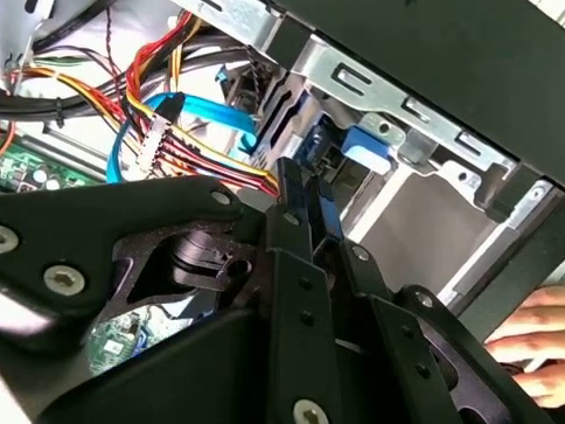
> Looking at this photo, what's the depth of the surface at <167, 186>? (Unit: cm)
10.2cm
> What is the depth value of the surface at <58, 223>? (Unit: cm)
7.7cm
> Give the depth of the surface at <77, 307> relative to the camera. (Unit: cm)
6.5cm
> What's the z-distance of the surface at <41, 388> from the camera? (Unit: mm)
63mm
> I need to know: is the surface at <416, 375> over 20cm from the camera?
Nope
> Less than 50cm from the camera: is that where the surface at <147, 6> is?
Yep
